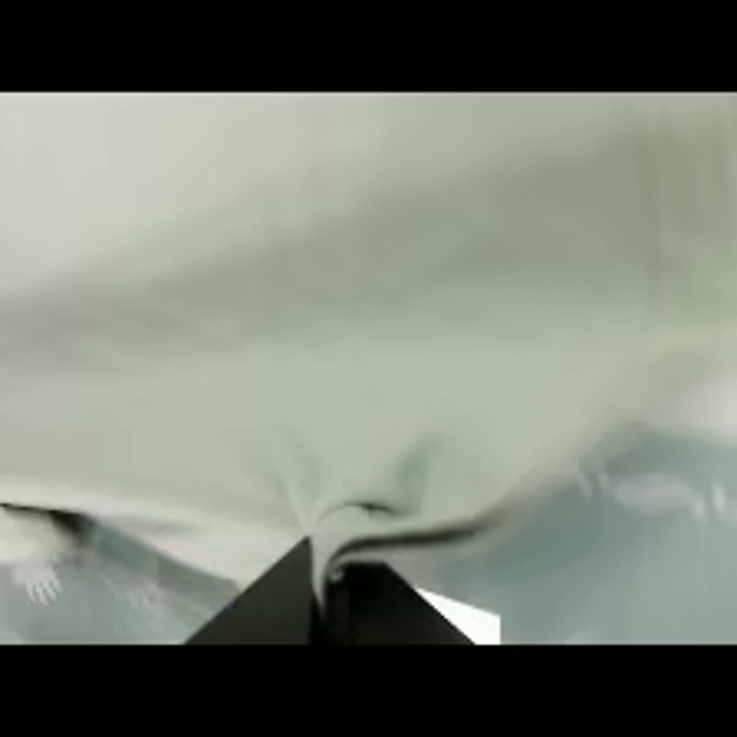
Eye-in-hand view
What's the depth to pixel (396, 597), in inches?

5.9

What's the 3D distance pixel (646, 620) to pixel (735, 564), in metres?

0.037

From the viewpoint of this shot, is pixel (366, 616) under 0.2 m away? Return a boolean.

True

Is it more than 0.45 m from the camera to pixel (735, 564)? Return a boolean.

False

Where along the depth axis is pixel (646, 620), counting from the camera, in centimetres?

26.2

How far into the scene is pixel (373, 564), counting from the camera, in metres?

0.175

